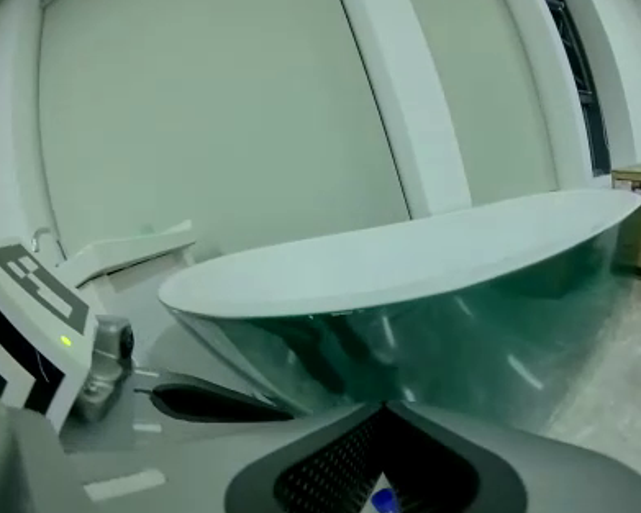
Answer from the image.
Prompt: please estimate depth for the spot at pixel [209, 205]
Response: 969mm.

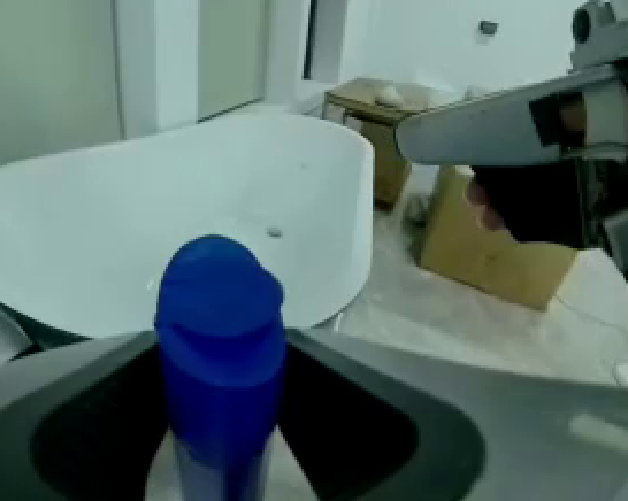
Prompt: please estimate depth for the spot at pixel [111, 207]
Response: 768mm.

